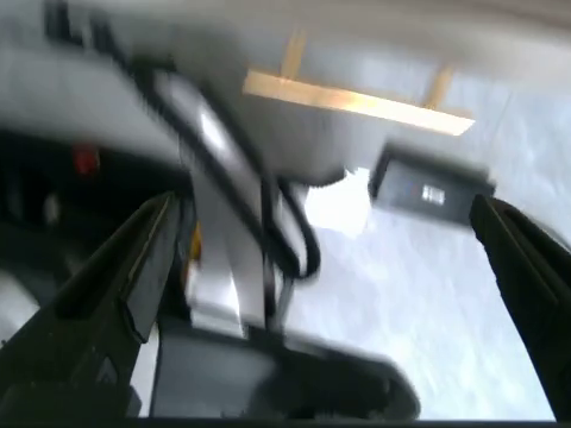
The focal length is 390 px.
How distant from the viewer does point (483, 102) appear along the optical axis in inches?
25.73

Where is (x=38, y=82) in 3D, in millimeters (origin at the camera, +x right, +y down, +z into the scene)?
(-321, -171, 512)

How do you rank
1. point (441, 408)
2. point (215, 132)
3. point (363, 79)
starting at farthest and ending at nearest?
1. point (441, 408)
2. point (363, 79)
3. point (215, 132)

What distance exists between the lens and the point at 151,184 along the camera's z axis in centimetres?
53.3

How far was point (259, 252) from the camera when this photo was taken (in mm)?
542

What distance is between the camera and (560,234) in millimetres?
730

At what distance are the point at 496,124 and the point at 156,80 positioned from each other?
0.560 meters

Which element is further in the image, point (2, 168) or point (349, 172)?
point (349, 172)

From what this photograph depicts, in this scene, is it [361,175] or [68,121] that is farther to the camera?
[361,175]

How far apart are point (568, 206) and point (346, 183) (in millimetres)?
416

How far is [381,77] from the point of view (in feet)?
2.108

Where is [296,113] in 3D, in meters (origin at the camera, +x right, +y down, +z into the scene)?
(0.020, -0.179, 0.690)

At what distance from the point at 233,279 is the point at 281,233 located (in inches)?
3.69

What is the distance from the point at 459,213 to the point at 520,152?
149 mm

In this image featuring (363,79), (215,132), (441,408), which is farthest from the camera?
(441,408)

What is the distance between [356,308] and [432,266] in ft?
0.604

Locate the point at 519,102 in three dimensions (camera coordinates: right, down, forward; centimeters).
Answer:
(40.2, -19.2, 65.1)

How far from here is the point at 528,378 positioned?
0.866 metres

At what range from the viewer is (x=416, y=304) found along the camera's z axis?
32.27 inches

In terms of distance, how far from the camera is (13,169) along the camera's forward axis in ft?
1.821

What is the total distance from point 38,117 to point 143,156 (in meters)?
0.150

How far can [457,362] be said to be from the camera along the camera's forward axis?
86.1 cm
